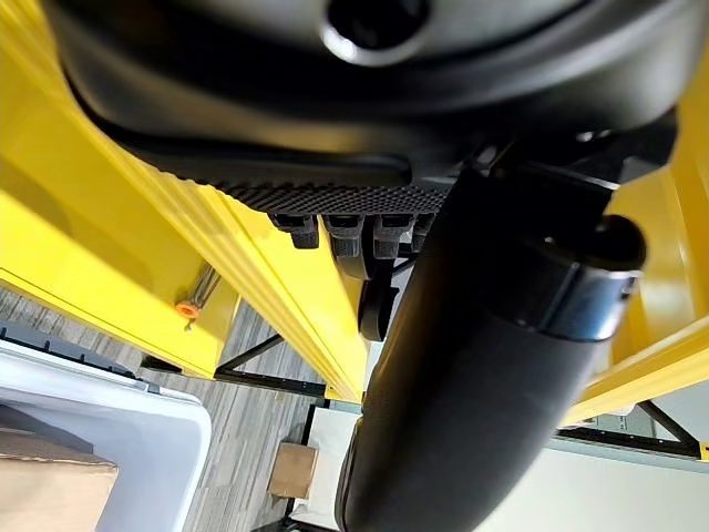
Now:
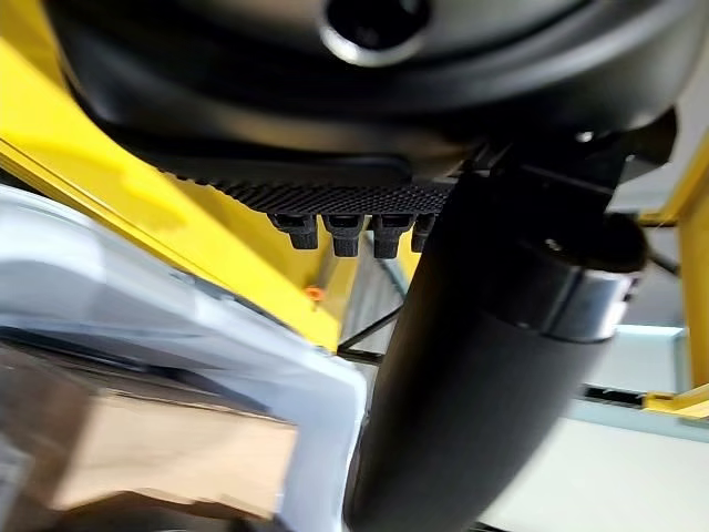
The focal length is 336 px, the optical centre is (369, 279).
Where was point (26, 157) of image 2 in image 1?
out of view
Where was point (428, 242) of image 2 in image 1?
on the gripper
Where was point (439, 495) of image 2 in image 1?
on the gripper
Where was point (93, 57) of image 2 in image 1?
on the gripper
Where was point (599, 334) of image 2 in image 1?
on the gripper
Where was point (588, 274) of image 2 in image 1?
on the gripper
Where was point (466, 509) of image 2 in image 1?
on the gripper
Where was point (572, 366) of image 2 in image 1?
on the gripper
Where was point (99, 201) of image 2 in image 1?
out of view
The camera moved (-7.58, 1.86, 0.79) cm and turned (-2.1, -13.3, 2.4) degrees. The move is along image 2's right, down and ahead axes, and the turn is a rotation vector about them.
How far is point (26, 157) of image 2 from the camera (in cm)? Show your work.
In image 1: out of view, so can't triangulate
Depth by eye ≈ 32.6 cm
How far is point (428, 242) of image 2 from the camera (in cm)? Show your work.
In image 1: it moves with the camera, so can't triangulate
Depth by eye ≈ 6.5 cm
